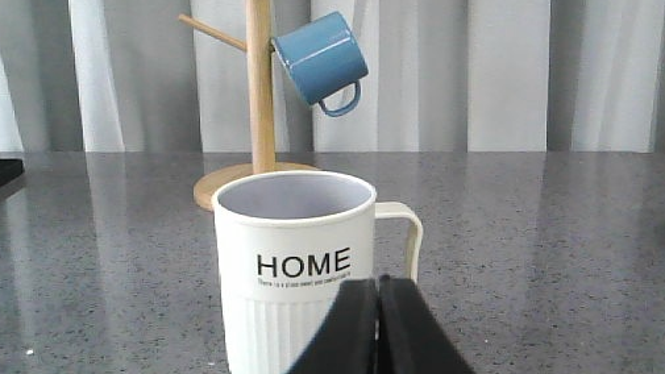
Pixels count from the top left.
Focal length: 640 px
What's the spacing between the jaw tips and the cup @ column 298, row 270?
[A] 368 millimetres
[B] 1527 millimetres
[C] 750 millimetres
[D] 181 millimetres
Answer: [D]
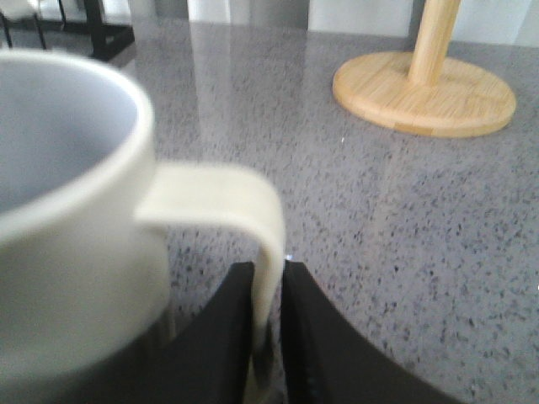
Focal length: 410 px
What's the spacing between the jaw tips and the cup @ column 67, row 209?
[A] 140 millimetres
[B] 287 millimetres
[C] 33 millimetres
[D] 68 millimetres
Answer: [D]
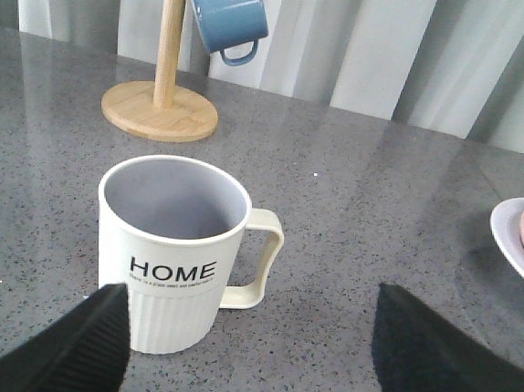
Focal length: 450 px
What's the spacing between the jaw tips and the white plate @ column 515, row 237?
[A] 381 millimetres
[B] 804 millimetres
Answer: [A]
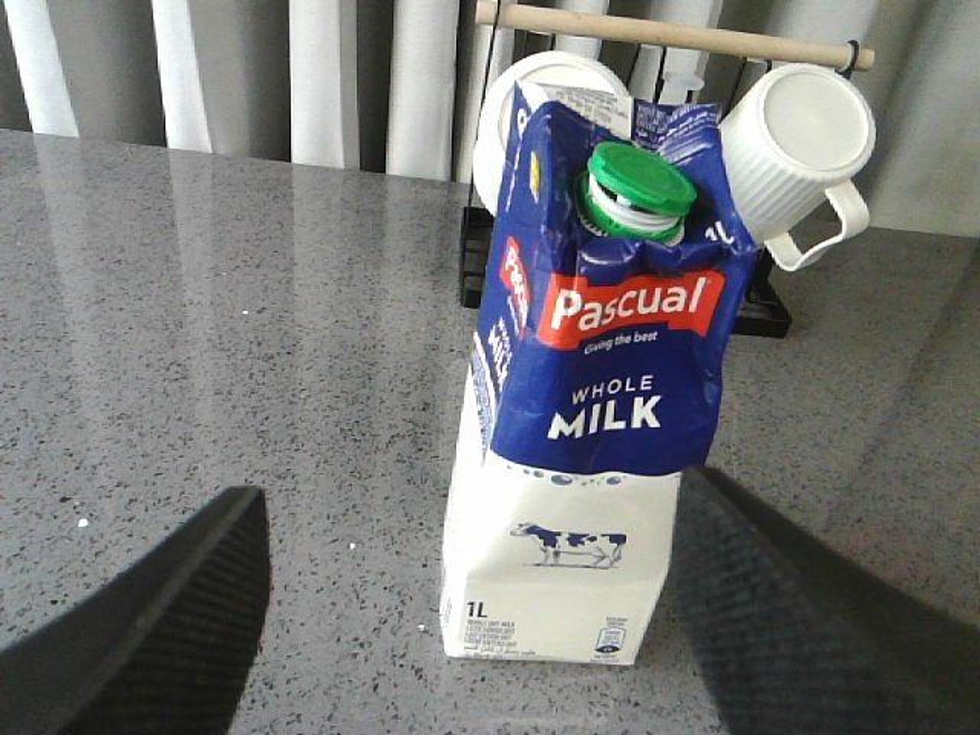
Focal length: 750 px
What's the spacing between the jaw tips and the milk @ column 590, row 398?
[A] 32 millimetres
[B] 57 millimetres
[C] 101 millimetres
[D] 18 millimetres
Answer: [C]
